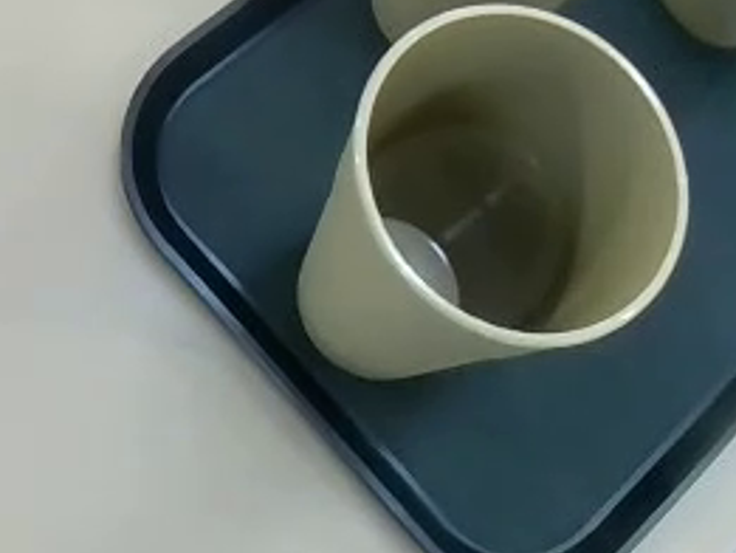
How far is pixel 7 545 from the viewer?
1.102 feet

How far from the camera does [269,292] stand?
0.373 metres

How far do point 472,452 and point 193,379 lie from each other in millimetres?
107

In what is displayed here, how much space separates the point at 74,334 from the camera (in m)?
0.357

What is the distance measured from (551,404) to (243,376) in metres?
0.119

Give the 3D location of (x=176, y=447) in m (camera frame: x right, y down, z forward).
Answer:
(-0.068, 0.061, 0.358)

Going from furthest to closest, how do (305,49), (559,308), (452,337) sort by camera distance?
(305,49) → (559,308) → (452,337)

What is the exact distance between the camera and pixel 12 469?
34.2cm

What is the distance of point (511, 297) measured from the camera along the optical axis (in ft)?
1.235

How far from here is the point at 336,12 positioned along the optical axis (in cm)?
40.1

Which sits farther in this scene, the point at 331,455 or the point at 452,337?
the point at 331,455

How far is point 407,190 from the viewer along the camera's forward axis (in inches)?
14.97

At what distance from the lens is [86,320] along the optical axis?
359mm

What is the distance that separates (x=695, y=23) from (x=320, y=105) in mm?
177

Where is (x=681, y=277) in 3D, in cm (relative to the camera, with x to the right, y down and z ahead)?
(13.1, -0.2, 41.7)

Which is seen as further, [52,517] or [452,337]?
[52,517]

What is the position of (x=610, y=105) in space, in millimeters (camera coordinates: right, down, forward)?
(69, -49, 282)

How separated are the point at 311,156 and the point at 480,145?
71 millimetres

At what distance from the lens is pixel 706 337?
1.364 feet

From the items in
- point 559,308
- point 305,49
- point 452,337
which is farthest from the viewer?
point 305,49

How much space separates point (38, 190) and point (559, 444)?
21.9cm

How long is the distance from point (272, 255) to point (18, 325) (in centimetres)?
9.6

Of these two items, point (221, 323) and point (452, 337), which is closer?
point (452, 337)
